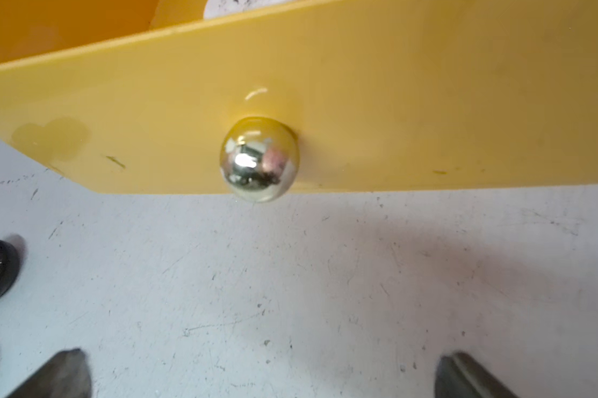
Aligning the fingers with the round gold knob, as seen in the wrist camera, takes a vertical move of 4.6 centimeters up.
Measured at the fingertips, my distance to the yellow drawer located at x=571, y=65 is 9.5 centimeters.
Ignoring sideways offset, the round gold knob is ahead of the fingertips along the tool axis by 2.4 centimeters.
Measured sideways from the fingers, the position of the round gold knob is 0.3 centimeters to the left.
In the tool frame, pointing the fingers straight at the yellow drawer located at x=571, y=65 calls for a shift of 6.1 centimeters to the right and 7.3 centimeters up.
